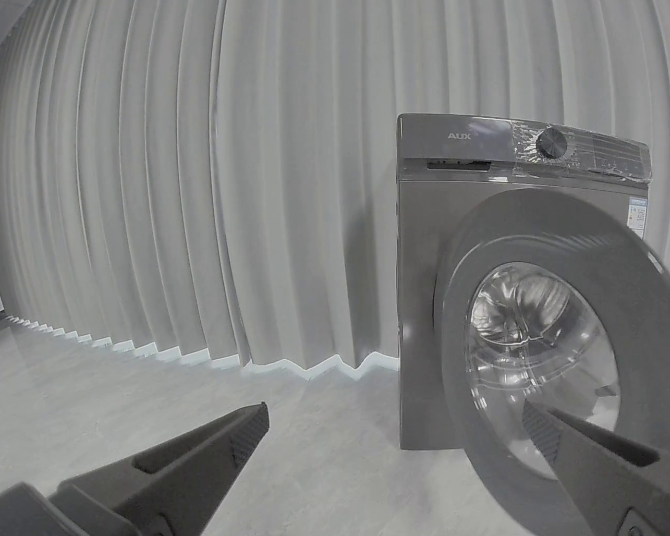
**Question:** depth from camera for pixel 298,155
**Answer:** 35.5 in

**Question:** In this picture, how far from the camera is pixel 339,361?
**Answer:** 45.2 in

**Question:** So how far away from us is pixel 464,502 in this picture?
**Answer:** 19.0 in

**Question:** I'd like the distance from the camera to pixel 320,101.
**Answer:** 32.9 in

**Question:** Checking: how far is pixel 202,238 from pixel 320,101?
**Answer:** 27.1 in

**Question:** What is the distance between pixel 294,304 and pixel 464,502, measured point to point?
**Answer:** 32.7 in

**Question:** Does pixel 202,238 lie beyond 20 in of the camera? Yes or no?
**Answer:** yes

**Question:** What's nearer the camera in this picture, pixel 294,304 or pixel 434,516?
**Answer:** pixel 434,516

